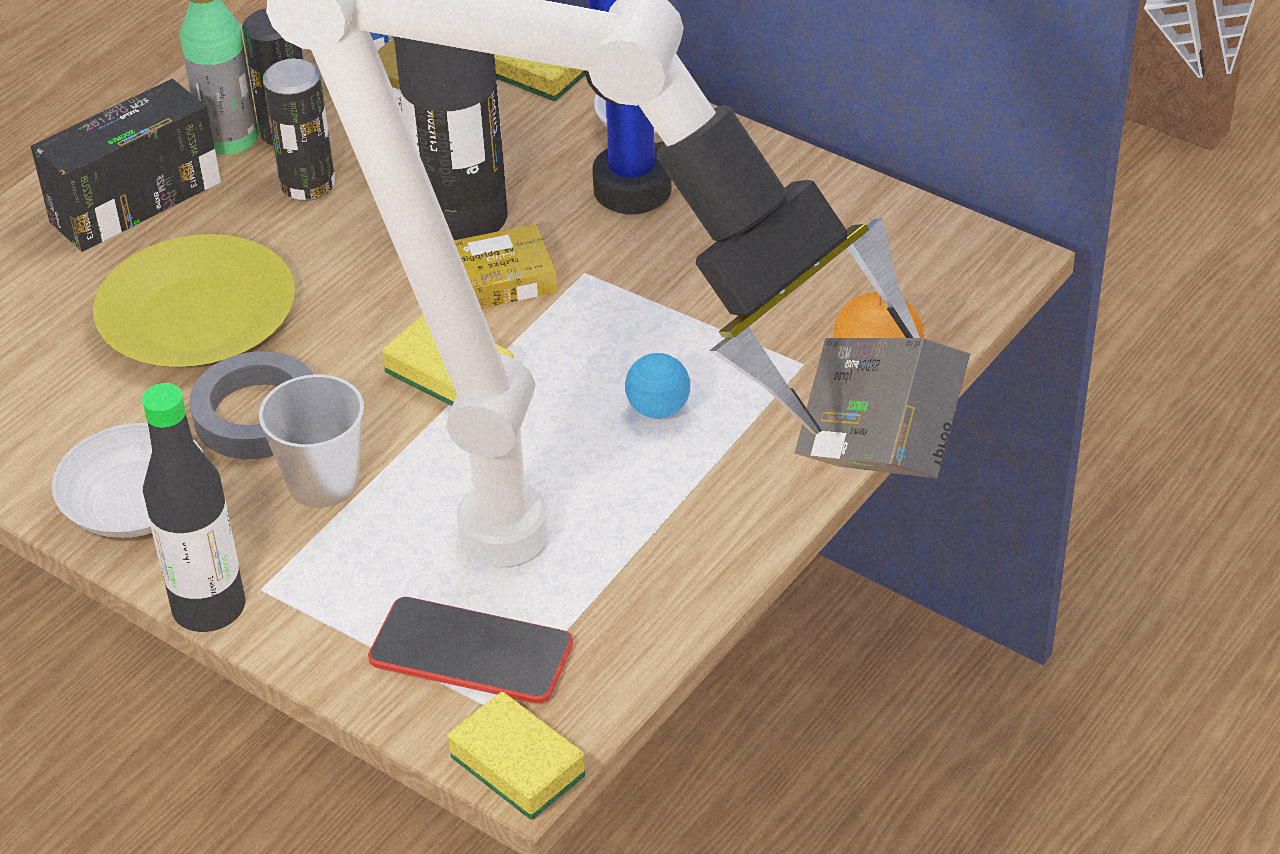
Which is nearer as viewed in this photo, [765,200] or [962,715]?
[765,200]

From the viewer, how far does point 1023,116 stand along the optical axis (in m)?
2.269

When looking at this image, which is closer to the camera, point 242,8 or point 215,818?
point 215,818

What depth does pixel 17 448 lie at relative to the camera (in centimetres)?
214.4

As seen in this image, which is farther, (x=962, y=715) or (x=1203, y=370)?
(x=1203, y=370)

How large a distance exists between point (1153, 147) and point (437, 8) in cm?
187.5

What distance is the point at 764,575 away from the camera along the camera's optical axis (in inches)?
79.23

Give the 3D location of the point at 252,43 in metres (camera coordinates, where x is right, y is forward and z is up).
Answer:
(-0.368, 2.353, 0.364)

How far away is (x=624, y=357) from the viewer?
2.203 meters

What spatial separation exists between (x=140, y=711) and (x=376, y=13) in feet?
4.057

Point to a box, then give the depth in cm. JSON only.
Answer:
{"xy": [126, 164], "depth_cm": 231.0}

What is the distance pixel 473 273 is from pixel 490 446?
0.357 metres

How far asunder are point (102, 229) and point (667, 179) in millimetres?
534

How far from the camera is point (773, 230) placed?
1.793 metres

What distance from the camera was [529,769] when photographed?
184.1cm

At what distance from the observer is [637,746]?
75.39 inches

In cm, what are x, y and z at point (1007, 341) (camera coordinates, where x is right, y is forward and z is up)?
(33.2, 223.9, 7.7)

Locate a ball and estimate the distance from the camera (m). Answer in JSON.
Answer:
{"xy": [657, 385], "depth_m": 2.106}

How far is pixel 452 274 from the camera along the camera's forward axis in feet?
6.043
